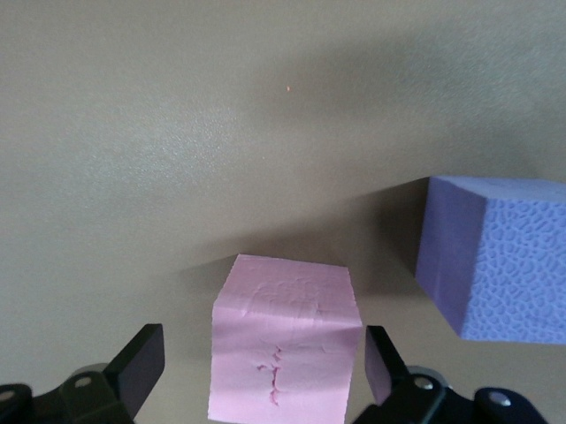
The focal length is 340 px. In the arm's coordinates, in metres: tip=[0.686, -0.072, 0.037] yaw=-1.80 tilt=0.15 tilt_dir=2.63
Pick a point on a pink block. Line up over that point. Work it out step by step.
Pink block: pixel (283, 341)
Spot straight below the gripper: (264, 345)
Offset right in the image ≈ 0.010 m
Offset up in the image ≈ 0.013 m
Image right, in the arm's axes = (cos(yaw), sin(yaw)) = (cos(-1.80), sin(-1.80)) = (-0.227, -0.974)
Image up, in the arm's axes = (-sin(yaw), cos(yaw)) = (0.974, -0.227)
Move = offset right × image right + offset up × image up = 0.010 × (-0.227, -0.974) + 0.013 × (0.974, -0.227) = (0.010, -0.013) m
New position = tip + move = (0.686, -0.072) + (0.010, -0.013) = (0.696, -0.085) m
Length of the move = √(0.010² + (-0.013)²) = 0.016 m
Lined up to begin with (within 0.02 m)? 0.016 < 0.02, so yes
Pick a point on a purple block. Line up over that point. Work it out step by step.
Purple block: pixel (494, 256)
Spot straight below the gripper: (264, 345)
Offset right in the image ≈ 0.092 m
Offset up in the image ≈ 0.051 m
Image right, in the arm's axes = (cos(yaw), sin(yaw)) = (cos(-1.80), sin(-1.80)) = (-0.227, -0.974)
Image up, in the arm's axes = (-sin(yaw), cos(yaw)) = (0.974, -0.227)
Move = offset right × image right + offset up × image up = 0.092 × (-0.227, -0.974) + 0.051 × (0.974, -0.227) = (0.029, -0.101) m
New position = tip + move = (0.686, -0.072) + (0.029, -0.101) = (0.715, -0.173) m
Length of the move = √(0.029² + (-0.101)²) = 0.105 m
Lined up to begin with (within 0.02 m)? 0.105 ≥ 0.02, so no
